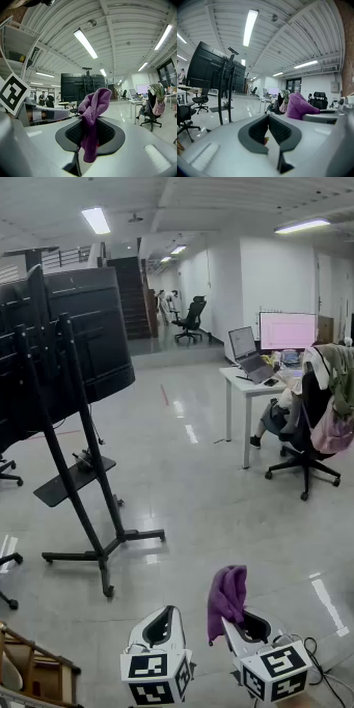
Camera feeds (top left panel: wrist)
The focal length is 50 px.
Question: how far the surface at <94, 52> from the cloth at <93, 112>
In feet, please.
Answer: 6.4

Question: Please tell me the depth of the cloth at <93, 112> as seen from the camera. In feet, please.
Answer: 0.3

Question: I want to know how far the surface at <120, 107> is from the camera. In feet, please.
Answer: 11.0

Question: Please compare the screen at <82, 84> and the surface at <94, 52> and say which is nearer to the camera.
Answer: screen at <82, 84>

